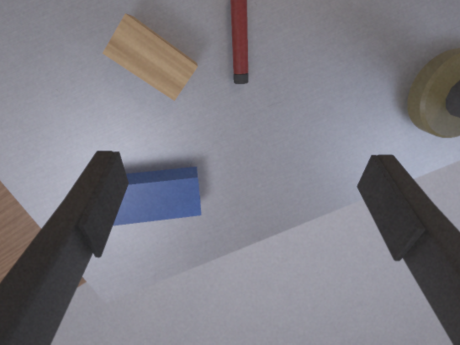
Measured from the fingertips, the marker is 15.0 cm away.
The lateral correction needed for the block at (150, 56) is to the left.
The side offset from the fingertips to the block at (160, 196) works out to 7.2 cm left.
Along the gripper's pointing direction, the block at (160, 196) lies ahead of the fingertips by 8.6 cm.
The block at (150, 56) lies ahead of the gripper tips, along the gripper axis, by 11.8 cm.
